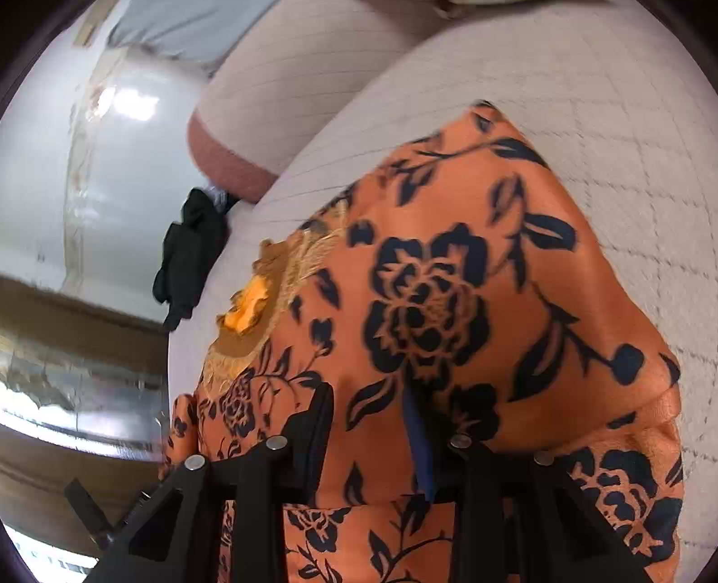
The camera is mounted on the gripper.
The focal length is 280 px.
- Okay, the spot at (499, 372) versus the spot at (129, 289): which one's closer to the camera? Use a full sentence.
- In this photo, of the spot at (499, 372) and the spot at (129, 289), the one closer to the camera is the spot at (499, 372).
- How much farther than the spot at (257, 409) is the spot at (164, 257) from the camera in cm? Use a full sentence.
- From the viewpoint, the spot at (164, 257) is farther than the spot at (257, 409) by approximately 30 centimeters.
- what depth is the spot at (408, 479) at
I need it in cm. Use a full sentence.
- Along the camera's viewing axis, the spot at (408, 479) is 10 centimeters out.
